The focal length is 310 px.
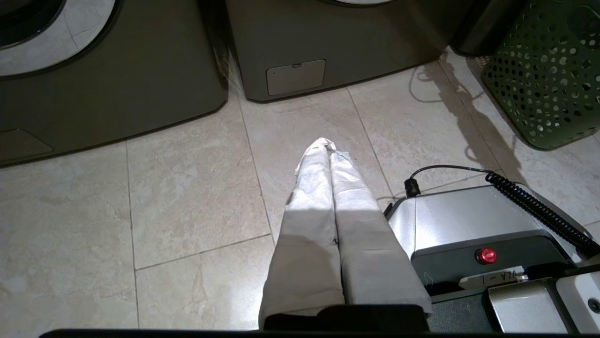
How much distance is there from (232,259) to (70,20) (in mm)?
598

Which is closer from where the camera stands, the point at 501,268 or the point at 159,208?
the point at 501,268

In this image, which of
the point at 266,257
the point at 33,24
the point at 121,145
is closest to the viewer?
the point at 33,24

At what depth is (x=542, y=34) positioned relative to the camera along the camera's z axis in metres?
0.757

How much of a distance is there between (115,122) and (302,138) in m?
0.516

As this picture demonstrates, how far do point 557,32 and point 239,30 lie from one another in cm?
75.4

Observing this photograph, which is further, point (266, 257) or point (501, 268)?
point (266, 257)

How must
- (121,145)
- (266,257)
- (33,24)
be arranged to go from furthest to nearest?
(121,145) > (266,257) > (33,24)

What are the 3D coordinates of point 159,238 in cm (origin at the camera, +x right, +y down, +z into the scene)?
(-36.9, 17.1, 80.6)

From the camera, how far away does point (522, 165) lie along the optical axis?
89.7 cm

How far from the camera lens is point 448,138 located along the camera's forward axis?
3.051 ft

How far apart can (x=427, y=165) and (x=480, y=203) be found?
0.329 metres

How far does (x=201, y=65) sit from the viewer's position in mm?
768

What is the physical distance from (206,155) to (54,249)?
0.457 m

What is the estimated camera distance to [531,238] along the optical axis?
55.0 centimetres

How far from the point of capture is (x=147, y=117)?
0.846 metres

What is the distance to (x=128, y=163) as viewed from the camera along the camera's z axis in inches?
35.02

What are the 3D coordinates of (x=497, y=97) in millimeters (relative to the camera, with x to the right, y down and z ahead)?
(636, -244, 969)

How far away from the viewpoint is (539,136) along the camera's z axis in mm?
872

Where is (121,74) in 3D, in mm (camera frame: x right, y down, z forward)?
(-401, -225, 685)

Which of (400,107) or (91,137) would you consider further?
(400,107)

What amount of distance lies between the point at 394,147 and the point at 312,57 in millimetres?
354

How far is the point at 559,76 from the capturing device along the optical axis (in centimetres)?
74.7
